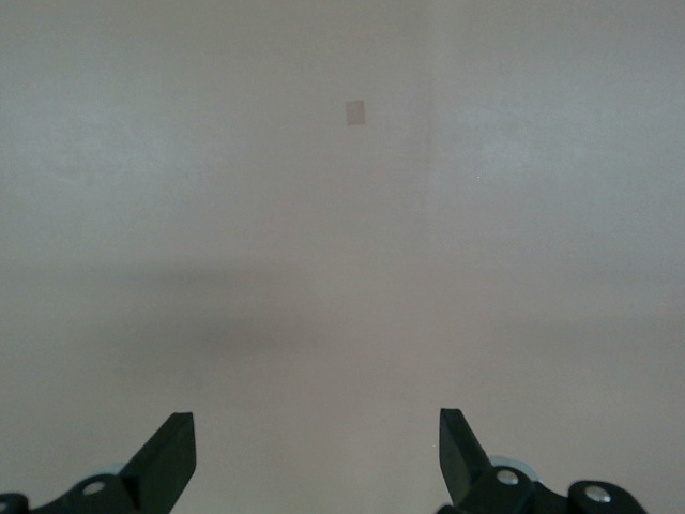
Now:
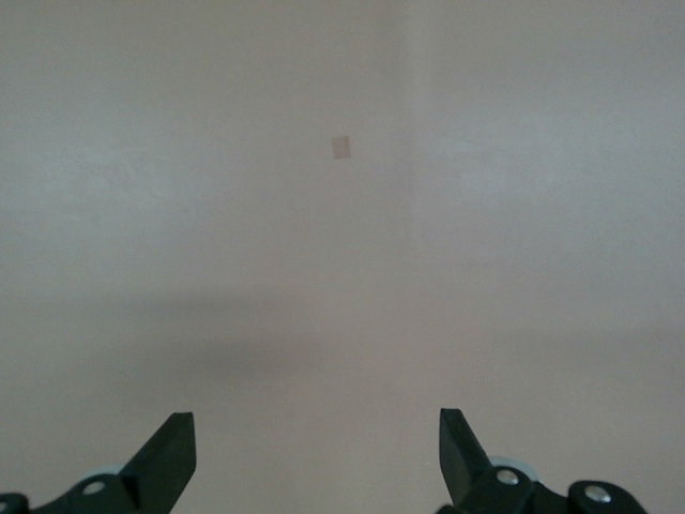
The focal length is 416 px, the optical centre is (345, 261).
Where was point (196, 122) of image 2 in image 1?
[199, 80]
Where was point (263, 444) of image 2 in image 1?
[265, 423]
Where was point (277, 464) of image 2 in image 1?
[279, 443]
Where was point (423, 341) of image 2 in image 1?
[434, 321]
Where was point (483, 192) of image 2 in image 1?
[505, 165]
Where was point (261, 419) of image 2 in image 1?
[263, 397]
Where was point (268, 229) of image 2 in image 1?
[274, 199]
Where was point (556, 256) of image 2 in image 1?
[579, 237]
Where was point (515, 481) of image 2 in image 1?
on the gripper
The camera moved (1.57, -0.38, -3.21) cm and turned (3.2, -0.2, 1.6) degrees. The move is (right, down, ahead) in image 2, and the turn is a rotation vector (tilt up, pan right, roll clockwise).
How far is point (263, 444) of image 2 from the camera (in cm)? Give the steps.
Match in image 1: (265, 423)
Lens distortion: small
With the camera's turn undone = (265, 423) rotated by (-3.2, 0.2, -1.6) degrees = (270, 452)
Shift in y = 452 - 444 = 8 px, too small to triangulate
Depth by eye ~ 61.3 cm
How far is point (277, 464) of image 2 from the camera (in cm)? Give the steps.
Match in image 1: (279, 443)
Lens distortion: small
With the camera's turn undone = (279, 443) rotated by (-3.2, 0.2, -1.6) degrees = (284, 473)
Shift in y = 473 - 464 = 9 px, too small to triangulate
Depth by eye ~ 61.6 cm
